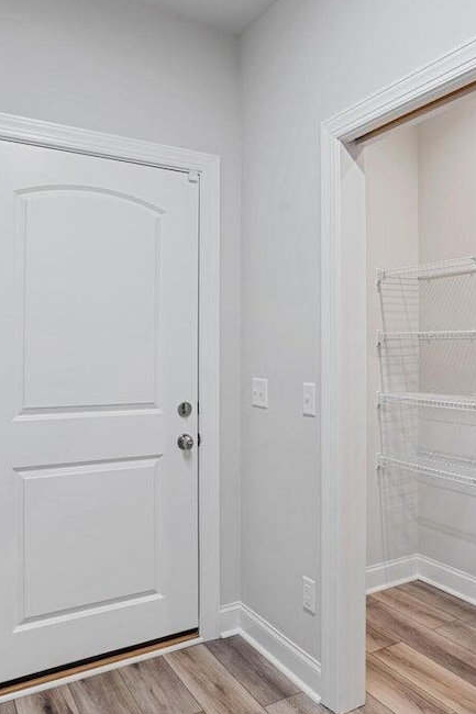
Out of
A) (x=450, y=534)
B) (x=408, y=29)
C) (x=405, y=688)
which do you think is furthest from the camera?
(x=450, y=534)

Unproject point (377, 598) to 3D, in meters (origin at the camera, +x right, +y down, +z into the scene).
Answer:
(0.71, 1.22, 2.96)

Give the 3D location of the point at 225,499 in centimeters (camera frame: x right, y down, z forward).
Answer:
(-5, 62, 261)

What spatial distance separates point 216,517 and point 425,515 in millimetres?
1248

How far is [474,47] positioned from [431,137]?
170 centimetres

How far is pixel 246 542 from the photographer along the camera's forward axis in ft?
8.55

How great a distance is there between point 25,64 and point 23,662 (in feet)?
7.14

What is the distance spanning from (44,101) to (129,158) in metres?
0.35

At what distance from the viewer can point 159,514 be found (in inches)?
96.9

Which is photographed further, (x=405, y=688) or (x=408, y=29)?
(x=405, y=688)

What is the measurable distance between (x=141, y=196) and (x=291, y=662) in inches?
75.2

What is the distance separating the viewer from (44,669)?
2.26 m

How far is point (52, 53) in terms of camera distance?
87.8 inches

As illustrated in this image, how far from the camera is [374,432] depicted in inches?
119

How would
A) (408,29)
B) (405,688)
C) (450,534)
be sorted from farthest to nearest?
(450,534) > (405,688) > (408,29)

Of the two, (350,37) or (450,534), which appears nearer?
(350,37)

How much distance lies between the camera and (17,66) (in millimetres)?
2170

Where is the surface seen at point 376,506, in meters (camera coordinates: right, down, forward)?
(0.72, 0.78, 3.05)

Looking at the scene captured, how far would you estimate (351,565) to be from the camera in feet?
6.66

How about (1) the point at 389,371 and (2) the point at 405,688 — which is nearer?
(2) the point at 405,688

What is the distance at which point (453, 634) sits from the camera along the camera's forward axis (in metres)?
2.55

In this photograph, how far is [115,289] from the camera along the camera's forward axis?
235 cm

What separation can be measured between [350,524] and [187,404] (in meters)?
0.85
